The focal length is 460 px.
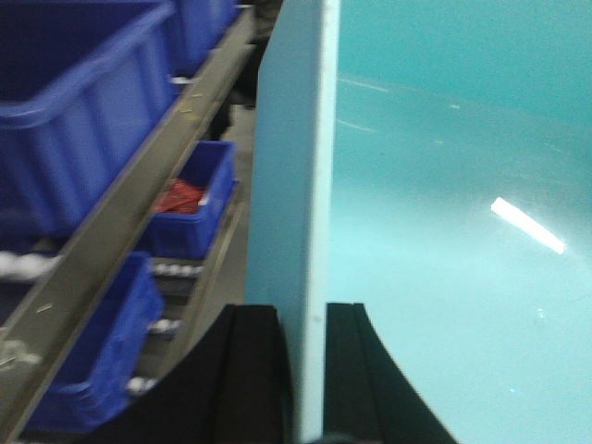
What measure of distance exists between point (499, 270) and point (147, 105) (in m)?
0.557

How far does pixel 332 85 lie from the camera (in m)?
0.120

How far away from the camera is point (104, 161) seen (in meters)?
0.557

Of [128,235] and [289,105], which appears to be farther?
[128,235]

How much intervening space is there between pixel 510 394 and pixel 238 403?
169mm

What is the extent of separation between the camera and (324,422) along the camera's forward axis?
7.4cm

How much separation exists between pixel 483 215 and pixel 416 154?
47 millimetres

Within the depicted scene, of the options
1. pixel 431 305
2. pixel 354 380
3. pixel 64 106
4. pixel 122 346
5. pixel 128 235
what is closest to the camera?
pixel 354 380

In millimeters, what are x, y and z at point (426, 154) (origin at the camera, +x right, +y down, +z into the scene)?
(75, -25, 239)

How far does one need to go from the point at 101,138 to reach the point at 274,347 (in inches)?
19.96

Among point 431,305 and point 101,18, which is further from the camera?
point 101,18

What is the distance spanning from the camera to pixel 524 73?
0.241m

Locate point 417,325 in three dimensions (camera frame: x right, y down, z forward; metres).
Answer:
(0.062, 0.057, 0.213)

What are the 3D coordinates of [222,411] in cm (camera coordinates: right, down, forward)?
(-1.1, 3.7, 8.0)

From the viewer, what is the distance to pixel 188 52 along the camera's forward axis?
2.745 ft

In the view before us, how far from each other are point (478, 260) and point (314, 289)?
0.541ft

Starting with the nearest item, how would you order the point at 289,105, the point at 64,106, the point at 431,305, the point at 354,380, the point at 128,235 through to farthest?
1. the point at 354,380
2. the point at 289,105
3. the point at 431,305
4. the point at 64,106
5. the point at 128,235

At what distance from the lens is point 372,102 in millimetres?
250

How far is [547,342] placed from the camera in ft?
0.722

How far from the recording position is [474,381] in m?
0.204

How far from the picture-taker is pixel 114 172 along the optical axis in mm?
583

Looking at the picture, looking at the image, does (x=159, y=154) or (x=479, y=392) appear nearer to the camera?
(x=479, y=392)
